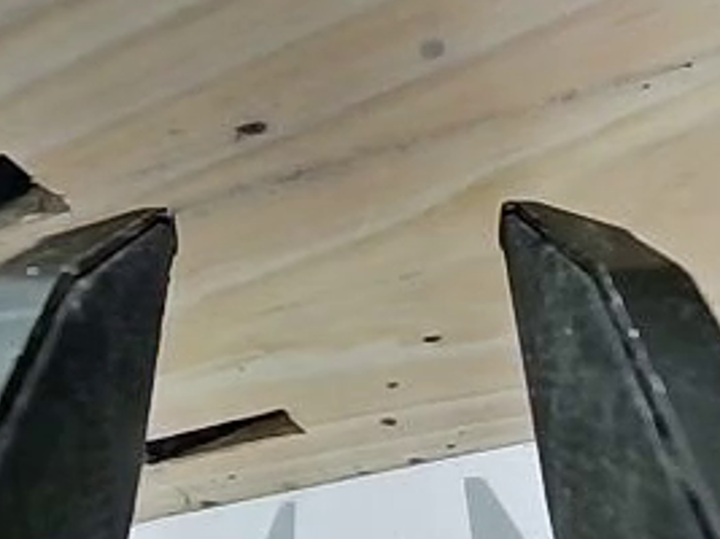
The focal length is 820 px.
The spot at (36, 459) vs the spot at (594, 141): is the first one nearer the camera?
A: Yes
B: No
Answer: A
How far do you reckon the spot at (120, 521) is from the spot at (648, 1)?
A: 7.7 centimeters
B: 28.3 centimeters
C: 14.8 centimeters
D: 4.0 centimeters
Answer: A
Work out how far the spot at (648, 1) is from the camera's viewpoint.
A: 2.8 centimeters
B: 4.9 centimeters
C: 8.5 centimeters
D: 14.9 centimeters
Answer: C
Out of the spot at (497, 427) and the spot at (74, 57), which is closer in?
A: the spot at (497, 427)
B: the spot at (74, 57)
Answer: B
